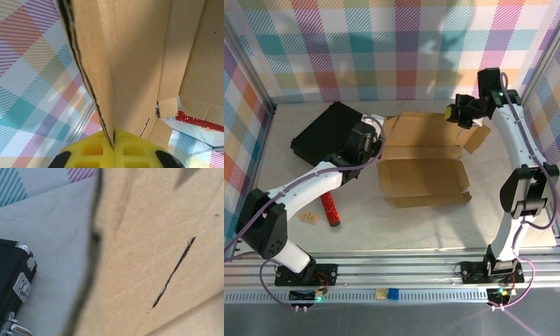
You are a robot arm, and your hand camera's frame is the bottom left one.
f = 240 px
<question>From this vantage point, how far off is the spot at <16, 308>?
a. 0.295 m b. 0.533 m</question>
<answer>a.</answer>
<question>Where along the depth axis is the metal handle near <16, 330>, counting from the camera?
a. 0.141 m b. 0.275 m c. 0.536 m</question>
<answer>b.</answer>
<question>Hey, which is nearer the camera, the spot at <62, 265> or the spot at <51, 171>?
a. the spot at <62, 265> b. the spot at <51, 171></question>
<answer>a.</answer>
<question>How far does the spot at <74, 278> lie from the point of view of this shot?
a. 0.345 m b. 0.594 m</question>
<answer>a.</answer>
